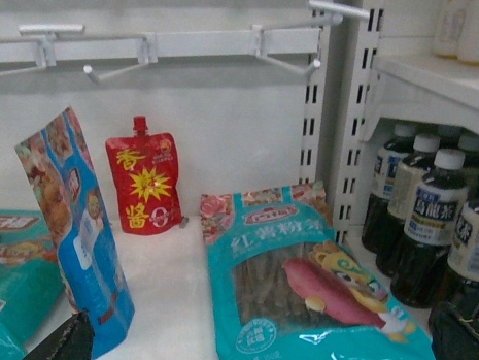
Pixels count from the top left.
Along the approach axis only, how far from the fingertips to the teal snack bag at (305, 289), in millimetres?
Roughly 269 mm
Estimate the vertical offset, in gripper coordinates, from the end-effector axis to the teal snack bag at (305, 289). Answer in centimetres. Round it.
Down 20 cm
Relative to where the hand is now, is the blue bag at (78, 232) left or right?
Left
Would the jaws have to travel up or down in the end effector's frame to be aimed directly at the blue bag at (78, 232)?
Down
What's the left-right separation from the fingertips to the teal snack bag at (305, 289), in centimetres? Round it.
Right 8 cm
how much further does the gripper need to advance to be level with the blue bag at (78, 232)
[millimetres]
Roughly 238 mm
